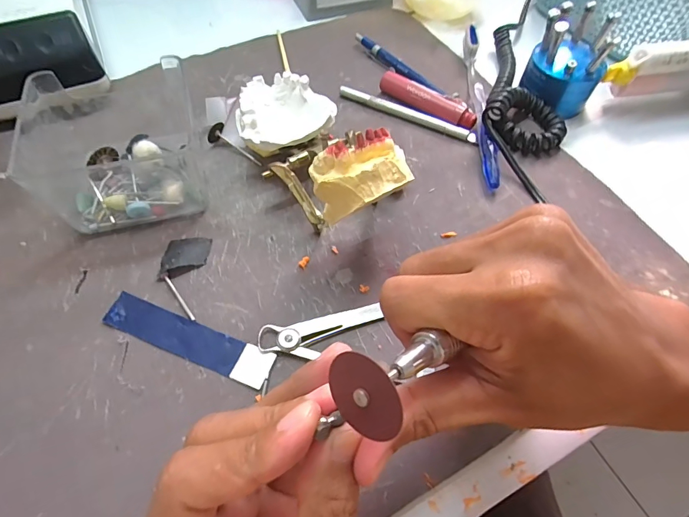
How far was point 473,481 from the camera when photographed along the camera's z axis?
0.666 feet

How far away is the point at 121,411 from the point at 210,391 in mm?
45

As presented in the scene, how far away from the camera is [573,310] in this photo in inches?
5.02

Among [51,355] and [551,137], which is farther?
[551,137]

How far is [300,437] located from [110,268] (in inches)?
7.88

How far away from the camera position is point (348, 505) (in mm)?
124

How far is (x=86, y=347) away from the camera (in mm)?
228

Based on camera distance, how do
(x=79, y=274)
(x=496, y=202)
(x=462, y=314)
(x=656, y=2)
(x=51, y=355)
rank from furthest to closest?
(x=656, y=2) > (x=496, y=202) > (x=79, y=274) > (x=51, y=355) > (x=462, y=314)

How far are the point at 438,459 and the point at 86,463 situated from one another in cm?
17.4

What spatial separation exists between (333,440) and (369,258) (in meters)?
0.154

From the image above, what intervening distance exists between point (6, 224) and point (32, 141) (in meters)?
0.071

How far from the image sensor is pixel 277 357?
22.6cm

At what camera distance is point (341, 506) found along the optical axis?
122 mm

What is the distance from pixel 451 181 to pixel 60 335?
27.3 cm

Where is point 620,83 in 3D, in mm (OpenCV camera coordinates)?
(227, -144, 334)

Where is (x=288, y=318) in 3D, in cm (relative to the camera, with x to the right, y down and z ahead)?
(-3.3, 3.6, 24.1)

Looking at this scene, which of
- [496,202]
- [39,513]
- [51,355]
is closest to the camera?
[39,513]

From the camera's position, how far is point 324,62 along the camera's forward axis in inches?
14.78

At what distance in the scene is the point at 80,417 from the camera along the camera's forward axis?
0.687ft

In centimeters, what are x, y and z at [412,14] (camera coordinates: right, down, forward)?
(7.1, -25.6, 42.6)

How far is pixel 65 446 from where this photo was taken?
203mm

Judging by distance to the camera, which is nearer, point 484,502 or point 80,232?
point 484,502

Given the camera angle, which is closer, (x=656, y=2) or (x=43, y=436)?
(x=43, y=436)
